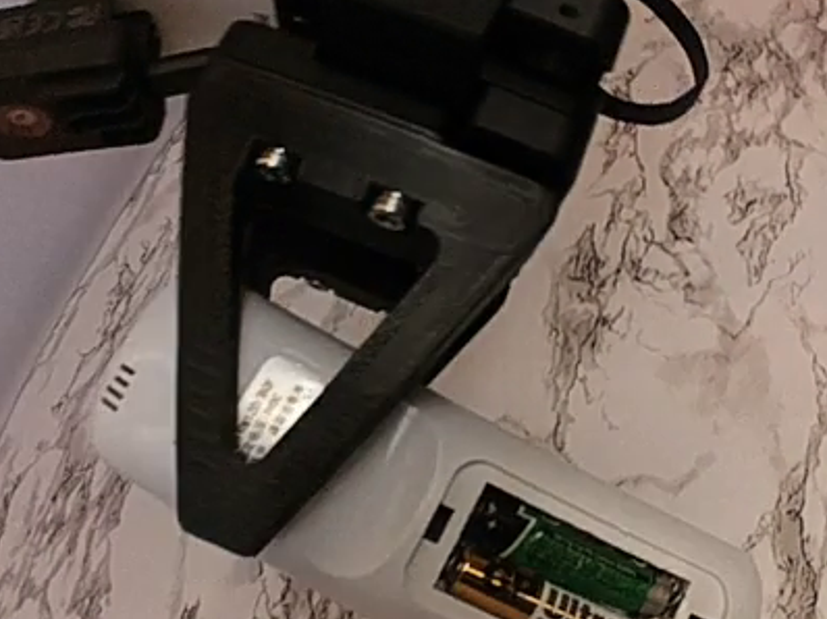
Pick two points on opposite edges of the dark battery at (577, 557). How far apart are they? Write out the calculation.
Actual size ≈ 1.0 cm
Edge pixels: (563, 586), (588, 535)
Size in pixels = √((588 − 563)² + (586 − 535)²) = 57 px
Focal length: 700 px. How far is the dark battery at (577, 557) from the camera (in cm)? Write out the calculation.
Depth = focal length × actual size / size in pixels = 700 × 1.0 / 57 = 12.3 cm
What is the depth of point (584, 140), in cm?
11.3
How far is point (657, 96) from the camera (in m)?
0.431
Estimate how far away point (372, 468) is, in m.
0.120
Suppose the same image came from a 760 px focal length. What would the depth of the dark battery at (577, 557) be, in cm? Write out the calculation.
Depth = focal length × actual size / size in pixels = 760 × 1.0 / 57 = 13.3 cm
